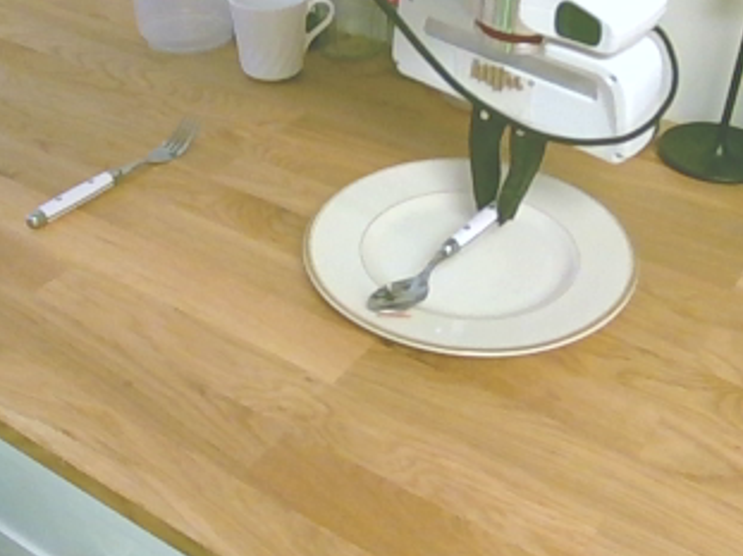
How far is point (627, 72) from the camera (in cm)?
56.6
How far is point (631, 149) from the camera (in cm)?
59.9
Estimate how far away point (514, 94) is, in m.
0.636
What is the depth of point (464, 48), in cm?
64.8
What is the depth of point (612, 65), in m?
0.564
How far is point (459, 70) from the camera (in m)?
0.660
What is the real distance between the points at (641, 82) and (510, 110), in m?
0.098
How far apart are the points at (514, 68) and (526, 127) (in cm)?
4.6
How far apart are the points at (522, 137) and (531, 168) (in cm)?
3.6
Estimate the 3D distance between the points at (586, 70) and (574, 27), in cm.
3.4
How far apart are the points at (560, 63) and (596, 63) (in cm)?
3.6
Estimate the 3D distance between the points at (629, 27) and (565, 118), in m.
0.080
